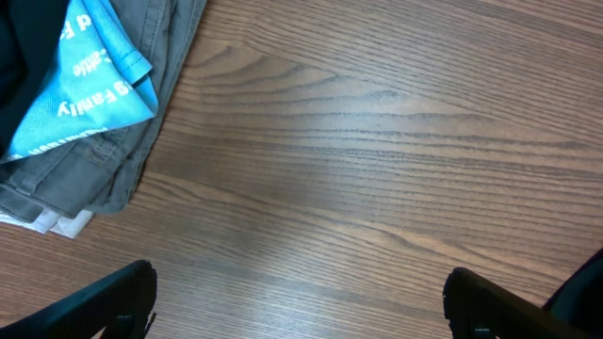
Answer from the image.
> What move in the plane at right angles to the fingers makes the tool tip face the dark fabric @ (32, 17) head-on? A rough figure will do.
15 centimeters to the left and 7 centimeters up, then it's aligned.
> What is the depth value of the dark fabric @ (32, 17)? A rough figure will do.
Roughly 16 centimeters from the viewpoint.
